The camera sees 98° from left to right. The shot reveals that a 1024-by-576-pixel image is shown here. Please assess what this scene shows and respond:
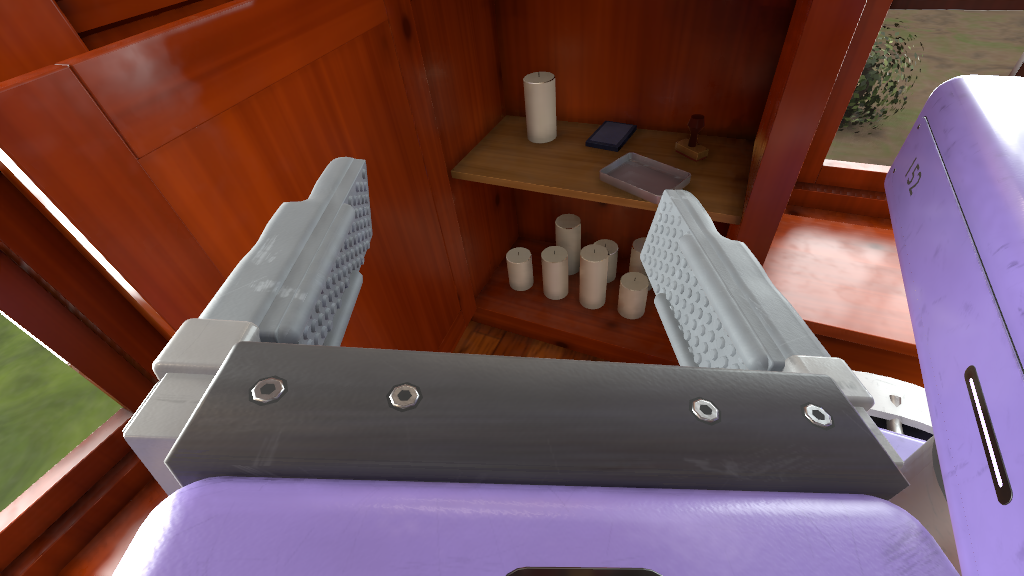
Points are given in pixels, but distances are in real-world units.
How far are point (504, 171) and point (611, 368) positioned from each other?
89.0cm

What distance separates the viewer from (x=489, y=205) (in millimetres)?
1153

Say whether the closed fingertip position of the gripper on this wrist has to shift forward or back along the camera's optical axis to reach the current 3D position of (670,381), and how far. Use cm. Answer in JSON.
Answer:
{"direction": "back", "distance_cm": 8.2}

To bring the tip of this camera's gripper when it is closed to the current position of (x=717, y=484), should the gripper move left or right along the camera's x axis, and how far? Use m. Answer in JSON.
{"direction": "right", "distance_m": 0.026}

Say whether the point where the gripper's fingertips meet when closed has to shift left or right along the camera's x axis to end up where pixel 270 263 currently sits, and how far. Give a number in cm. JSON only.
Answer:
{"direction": "left", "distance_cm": 5.1}

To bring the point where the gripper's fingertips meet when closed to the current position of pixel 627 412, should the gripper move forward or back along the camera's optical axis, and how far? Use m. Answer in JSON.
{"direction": "back", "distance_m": 0.088}

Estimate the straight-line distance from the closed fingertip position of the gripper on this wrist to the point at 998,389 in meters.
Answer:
0.21

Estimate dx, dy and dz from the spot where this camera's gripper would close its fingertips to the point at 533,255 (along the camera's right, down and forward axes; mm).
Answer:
(62, -69, 1161)

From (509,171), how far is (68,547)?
2.920 ft

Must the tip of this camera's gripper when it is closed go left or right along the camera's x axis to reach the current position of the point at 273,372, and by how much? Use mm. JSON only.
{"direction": "left", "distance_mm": 34}

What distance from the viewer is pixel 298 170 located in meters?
0.55

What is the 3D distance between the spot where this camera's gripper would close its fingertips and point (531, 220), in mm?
1184

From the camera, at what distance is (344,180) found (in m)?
0.13

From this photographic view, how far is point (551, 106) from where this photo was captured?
3.105 feet

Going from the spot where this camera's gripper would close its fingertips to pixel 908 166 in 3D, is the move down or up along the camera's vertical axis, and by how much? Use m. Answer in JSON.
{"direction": "up", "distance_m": 0.064}

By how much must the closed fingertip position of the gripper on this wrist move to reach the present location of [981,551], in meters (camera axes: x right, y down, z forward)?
(0.181, 0.128, 0.023)

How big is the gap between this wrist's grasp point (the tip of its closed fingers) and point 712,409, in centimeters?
10.0

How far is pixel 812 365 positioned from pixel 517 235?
129.8cm

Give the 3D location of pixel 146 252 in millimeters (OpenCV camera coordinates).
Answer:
(-325, -32, 400)

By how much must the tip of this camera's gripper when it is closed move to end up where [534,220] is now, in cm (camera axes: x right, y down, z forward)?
(6.5, -17.2, 116.5)
